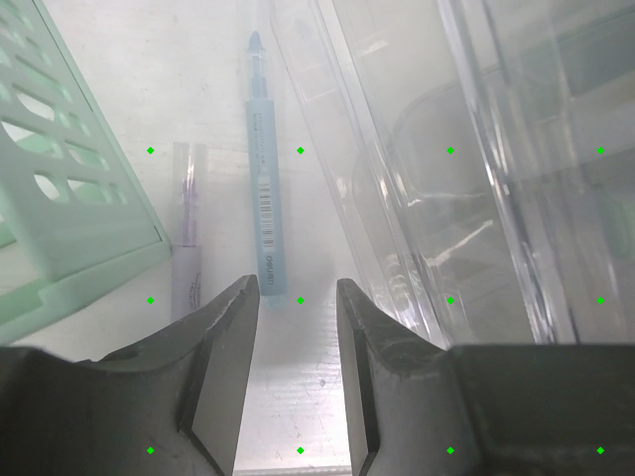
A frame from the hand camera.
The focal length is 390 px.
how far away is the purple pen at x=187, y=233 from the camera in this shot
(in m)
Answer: 0.148
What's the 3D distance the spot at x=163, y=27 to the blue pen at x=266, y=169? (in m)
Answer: 0.067
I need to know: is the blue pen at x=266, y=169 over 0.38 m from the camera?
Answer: No.
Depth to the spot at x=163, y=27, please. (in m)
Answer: 0.148
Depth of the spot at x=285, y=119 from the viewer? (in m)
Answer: 0.158
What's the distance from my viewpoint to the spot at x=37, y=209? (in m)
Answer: 0.072
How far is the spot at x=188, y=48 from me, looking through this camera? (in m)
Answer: 0.150
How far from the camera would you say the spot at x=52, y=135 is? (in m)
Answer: 0.099
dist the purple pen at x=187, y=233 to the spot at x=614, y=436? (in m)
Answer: 0.139
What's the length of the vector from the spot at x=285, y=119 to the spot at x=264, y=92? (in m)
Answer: 0.013
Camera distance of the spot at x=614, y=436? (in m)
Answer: 0.029
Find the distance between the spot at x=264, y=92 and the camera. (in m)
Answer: 0.153
